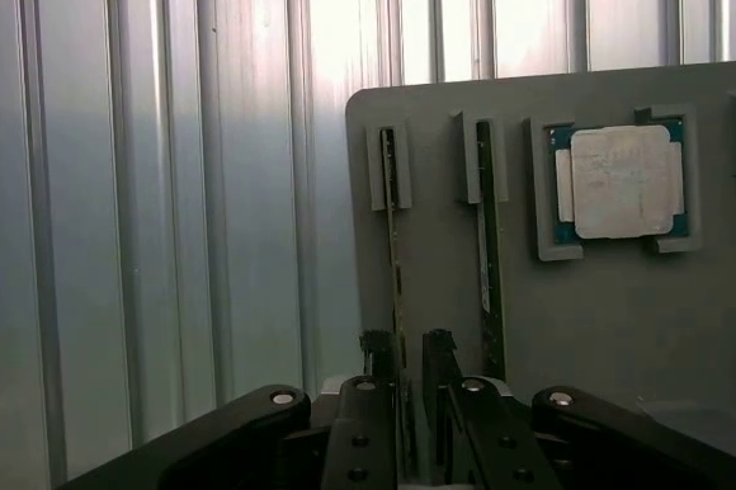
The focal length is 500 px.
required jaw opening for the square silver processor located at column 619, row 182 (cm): 4.0
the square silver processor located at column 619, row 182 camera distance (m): 0.192
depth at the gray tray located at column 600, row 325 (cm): 20.8
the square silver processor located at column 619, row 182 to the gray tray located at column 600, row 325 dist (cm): 6.2
